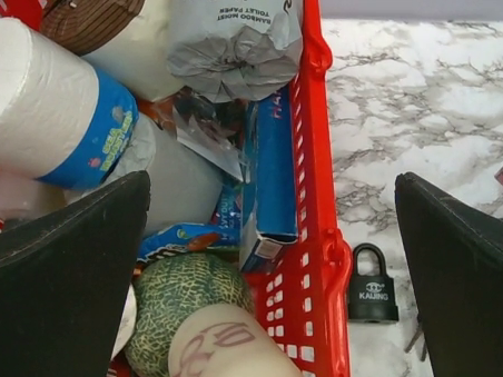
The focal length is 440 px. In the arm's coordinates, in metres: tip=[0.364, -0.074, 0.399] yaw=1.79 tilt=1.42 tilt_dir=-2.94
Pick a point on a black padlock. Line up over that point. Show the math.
Black padlock: at (372, 294)
Spot straight below the gripper: (243, 309)
Error right in the image ~ 0.143 m
Error up in the image ~ 0.031 m
Image right, in the arm's axes = (cos(yaw), sin(yaw)) = (cos(1.79), sin(1.79)) = (-0.217, 0.976)
Image up, in the arm's axes = (-sin(yaw), cos(yaw)) = (-0.976, -0.217)
Move = error right * image right + error up * image up = 0.143 * (-0.217, 0.976) + 0.031 * (-0.976, -0.217) = (-0.061, 0.133) m
Goal = tip + move = (0.364, -0.074) + (-0.061, 0.133) = (0.303, 0.059) m
Length of the move = sqrt((-0.061)**2 + 0.133**2) = 0.146 m
Already lined up (within 0.02 m)? 0.146 >= 0.02, so no
